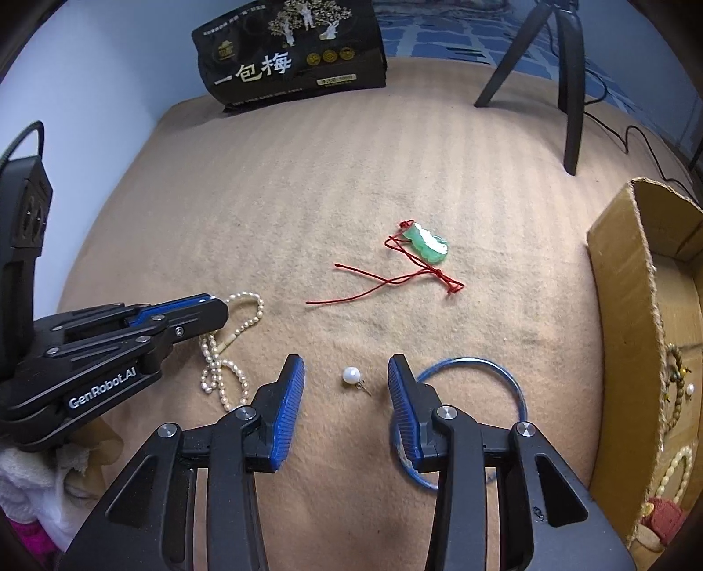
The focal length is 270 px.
Query: How far away does point (177, 90) sit from the point where this was shot?
Result: 38.1 centimetres
Query: Which has more distance from the camera: point (497, 336) or the black snack bag near (290, 62)?
Result: the black snack bag near (290, 62)
Query: Judging by depth only, is the green jade pendant near (429, 242) nearer to the viewer than point (375, 468)?
Result: no
Query: Is it the case that point (470, 418) lies farther from the camera than the single pearl earring near (353, 376)?
Result: no
Query: Which has the lower depth value, point (127, 191) or point (422, 114)?
Result: point (422, 114)
Query: So how far away from us is point (411, 487) in this picture?
Result: 10.5 centimetres
Query: Compute the norm of the vector from the black snack bag near (290, 62) to point (177, 90).
Result: 38.1 centimetres
